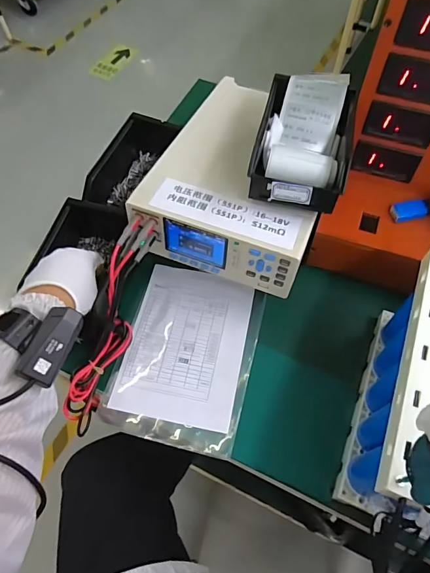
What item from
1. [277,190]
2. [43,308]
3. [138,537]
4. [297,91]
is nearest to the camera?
[43,308]

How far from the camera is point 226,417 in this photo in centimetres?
47.5

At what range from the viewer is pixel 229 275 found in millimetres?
499

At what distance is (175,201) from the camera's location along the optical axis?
47.3 centimetres

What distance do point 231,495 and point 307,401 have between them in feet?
2.466

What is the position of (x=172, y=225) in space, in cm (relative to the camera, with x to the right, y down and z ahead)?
(-5.0, -7.2, 47.4)

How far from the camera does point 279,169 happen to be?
18.04 inches

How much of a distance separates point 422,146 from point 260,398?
358 mm

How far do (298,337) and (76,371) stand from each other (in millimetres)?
280

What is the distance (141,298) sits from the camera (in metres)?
0.554

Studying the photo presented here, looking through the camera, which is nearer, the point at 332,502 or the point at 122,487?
the point at 332,502

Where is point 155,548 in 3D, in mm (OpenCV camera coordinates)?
(-85, 376, 570)

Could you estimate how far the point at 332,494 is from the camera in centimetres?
43.3

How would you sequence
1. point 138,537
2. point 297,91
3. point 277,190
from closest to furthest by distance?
point 277,190
point 297,91
point 138,537

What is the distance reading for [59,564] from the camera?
0.512m

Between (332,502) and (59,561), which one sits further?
(59,561)

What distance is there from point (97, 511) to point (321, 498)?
328 mm

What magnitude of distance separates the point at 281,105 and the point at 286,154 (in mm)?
82

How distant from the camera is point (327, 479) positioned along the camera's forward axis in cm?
44.3

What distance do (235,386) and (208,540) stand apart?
796 millimetres

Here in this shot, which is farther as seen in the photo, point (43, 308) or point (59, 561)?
point (59, 561)

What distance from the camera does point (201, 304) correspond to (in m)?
0.548

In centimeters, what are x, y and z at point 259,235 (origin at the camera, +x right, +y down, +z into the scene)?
(5.0, -5.8, 44.9)
